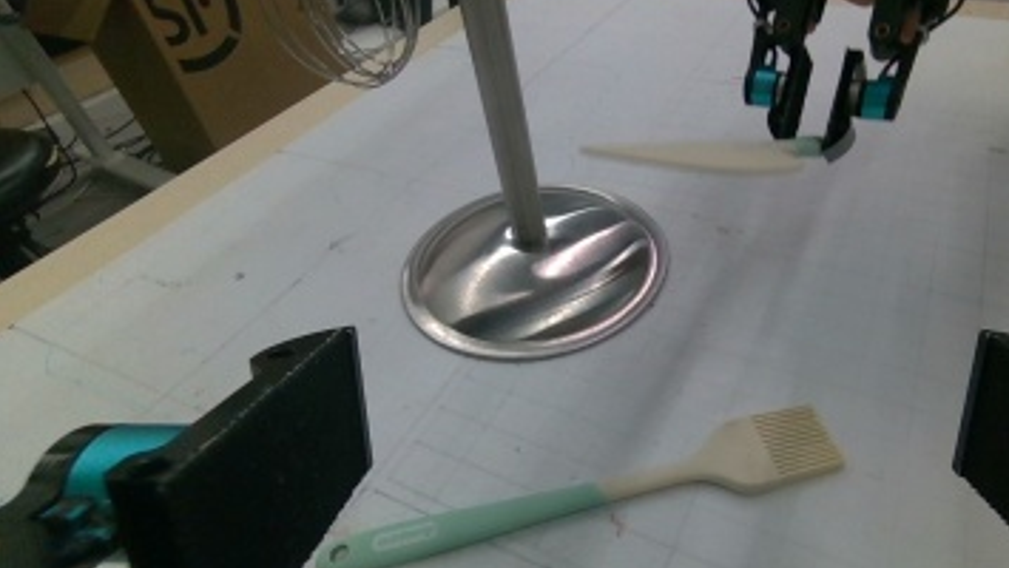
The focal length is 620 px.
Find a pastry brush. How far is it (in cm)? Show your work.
Pixel: (595, 495)
Endpoints: (315, 564), (831, 435)
Size in the image = sqrt((831 - 315)**2 + (564 - 435)**2) = 532 px
Actual size ~ 20.4 cm
Depth = focal length * actual size / size in the image = 620 * 20.4 / 532 = 23.8 cm
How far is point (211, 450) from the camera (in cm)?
6.2
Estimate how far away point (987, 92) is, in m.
0.448
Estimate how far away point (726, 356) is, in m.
0.287
